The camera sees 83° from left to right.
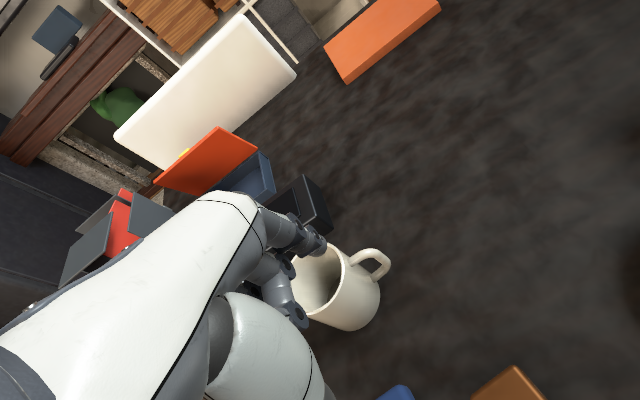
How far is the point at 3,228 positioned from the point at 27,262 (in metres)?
0.24

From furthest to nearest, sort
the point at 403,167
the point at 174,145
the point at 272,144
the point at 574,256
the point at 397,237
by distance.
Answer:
1. the point at 174,145
2. the point at 272,144
3. the point at 403,167
4. the point at 397,237
5. the point at 574,256

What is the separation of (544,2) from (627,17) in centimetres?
12.2

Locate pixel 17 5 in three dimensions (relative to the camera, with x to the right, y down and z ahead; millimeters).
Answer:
(-1573, -1011, 1897)

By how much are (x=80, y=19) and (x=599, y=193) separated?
2889mm

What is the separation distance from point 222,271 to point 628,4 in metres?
0.62

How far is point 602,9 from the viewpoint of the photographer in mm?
485

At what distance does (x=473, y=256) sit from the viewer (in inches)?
16.94

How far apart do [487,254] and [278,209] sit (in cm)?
31.7

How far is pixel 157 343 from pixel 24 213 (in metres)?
2.81

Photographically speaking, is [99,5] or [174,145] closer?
[174,145]

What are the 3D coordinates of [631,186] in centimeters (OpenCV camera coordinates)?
(31.6, -1.4, 37.1)

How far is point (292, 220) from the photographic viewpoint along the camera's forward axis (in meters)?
0.18

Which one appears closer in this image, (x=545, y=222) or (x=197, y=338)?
(x=197, y=338)

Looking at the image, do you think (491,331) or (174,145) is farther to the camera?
(174,145)

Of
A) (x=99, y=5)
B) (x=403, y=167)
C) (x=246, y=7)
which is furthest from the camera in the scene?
(x=99, y=5)

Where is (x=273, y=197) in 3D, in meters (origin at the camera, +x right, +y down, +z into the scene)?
(-0.080, -0.004, 0.624)

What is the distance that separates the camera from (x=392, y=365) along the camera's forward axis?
42.5cm

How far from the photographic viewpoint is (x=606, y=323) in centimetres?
33.1

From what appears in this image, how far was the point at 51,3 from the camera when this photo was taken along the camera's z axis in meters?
2.23

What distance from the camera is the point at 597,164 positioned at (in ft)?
1.31

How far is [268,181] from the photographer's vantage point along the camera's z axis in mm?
713

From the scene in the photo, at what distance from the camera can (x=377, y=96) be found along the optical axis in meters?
0.67
